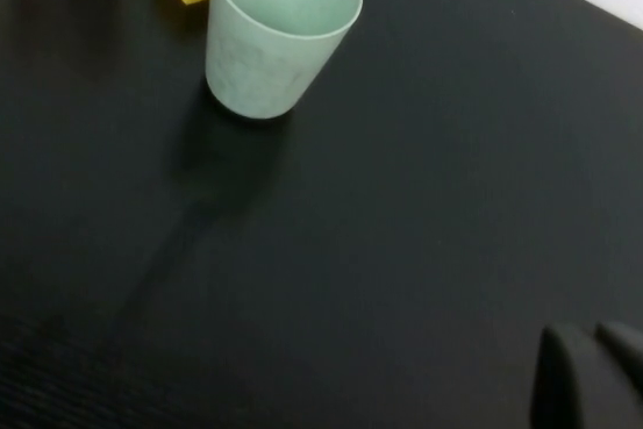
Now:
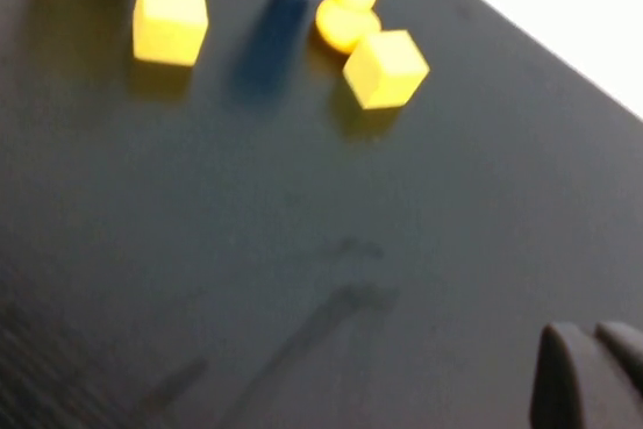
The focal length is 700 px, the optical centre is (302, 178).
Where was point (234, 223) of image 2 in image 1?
[65, 165]
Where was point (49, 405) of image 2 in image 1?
out of view
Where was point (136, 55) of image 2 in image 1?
out of view
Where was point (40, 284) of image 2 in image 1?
out of view
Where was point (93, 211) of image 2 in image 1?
out of view
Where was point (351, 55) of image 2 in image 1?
out of view
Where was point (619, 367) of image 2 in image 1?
on the gripper
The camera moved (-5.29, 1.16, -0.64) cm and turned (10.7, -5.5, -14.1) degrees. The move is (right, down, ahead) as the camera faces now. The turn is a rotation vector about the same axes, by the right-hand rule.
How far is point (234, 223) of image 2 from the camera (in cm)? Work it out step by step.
Same point in image 1: (65, 165)
Lens distortion: small
Without the rotation = (65, 165) rotated by (-10.7, 5.5, 14.1) degrees = (130, 246)
Disparity in x = 130 - 234 = -104 px
Pixels from centre = 130 - 302 = -172 px
Depth = (focal length · move right - pixels from centre · move ahead) / disparity = (700 · (-5.29) - (-172) · (-0.64)) / (-104) = (-3703 - 110.08) / (-104) = -3813.08 / (-104) = 36.7 cm
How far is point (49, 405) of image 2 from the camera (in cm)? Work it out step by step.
Same point in image 1: out of view, so can't triangulate
Depth ≈ 28.6 cm
